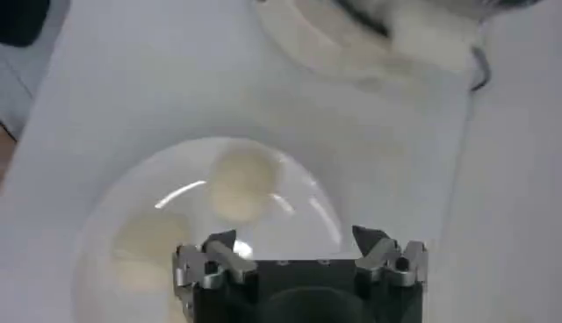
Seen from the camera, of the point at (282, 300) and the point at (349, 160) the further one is the point at (349, 160).
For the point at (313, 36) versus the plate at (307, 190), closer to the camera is the point at (313, 36).
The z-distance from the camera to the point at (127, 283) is 12.4 in.
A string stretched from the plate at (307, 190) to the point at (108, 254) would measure 9.4 in.
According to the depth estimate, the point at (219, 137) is 13.2 in from the camera.
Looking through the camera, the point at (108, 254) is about 12.1 in away.
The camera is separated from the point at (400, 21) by 8.6 in.
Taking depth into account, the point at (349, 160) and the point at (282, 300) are 13.1 in apart.
